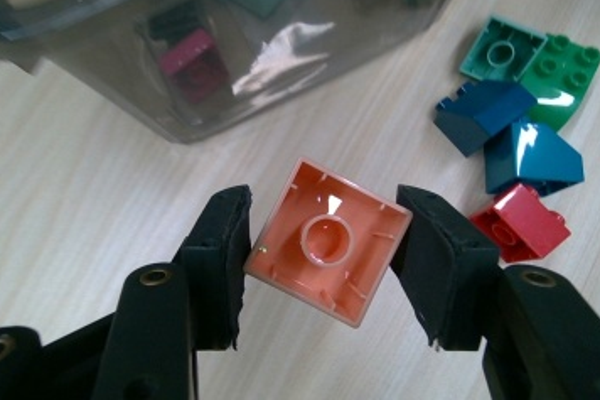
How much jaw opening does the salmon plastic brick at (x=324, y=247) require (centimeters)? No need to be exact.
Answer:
3 centimetres
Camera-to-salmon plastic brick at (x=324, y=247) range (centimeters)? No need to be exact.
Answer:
10 centimetres
